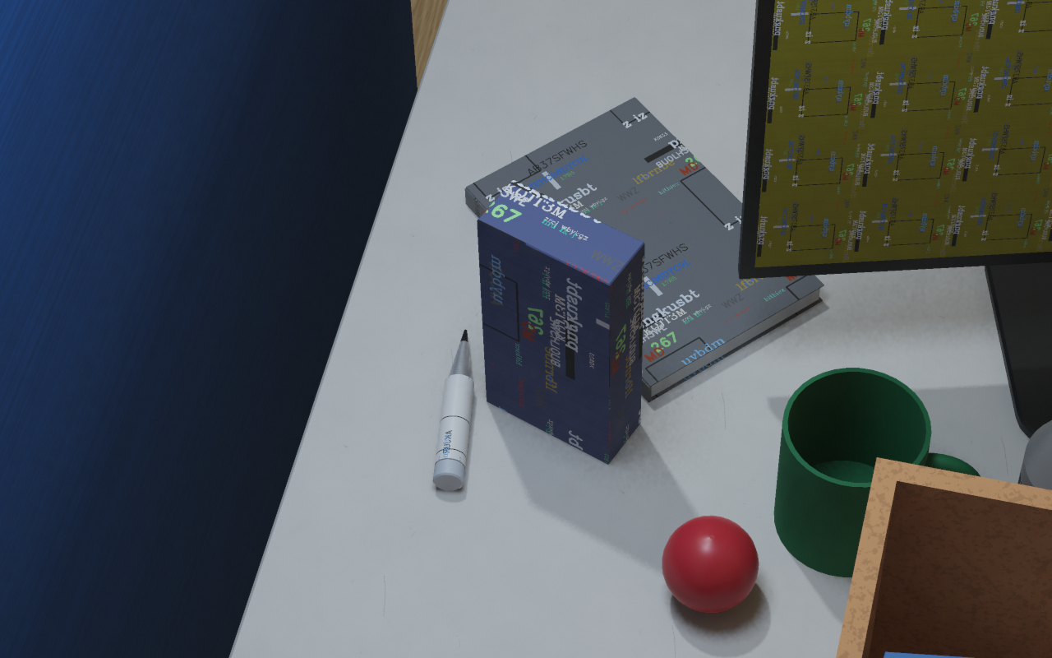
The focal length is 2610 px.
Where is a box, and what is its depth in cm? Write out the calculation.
Location: (561, 320)
Edge pixels: (482, 320), (642, 323)
Size in pixels = sqrt((642 - 482)^2 + (323 - 320)^2) = 160 px
Actual size: about 10.0 cm
Depth = focal length * actual size / size in pixels = 2610 * 10.0 / 160 = 163.1 cm
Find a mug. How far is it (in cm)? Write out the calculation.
Location: (844, 448)
Edge pixels: (774, 521), (923, 405)
Size in pixels = sqrt((923 - 774)^2 + (521 - 405)^2) = 189 px
Actual size: about 11.7 cm
Depth = focal length * actual size / size in pixels = 2610 * 11.7 / 189 = 161.6 cm
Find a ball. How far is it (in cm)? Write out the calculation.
Location: (710, 563)
Edge pixels: (662, 564), (758, 564)
Size in pixels = 758 - 662 = 96 px
Actual size: about 5.6 cm
Depth = focal length * actual size / size in pixels = 2610 * 5.6 / 96 = 152.2 cm
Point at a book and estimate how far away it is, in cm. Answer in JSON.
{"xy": [678, 234], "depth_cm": 170.0}
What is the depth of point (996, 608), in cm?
139.4
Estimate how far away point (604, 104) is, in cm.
179.6
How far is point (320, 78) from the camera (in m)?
2.009
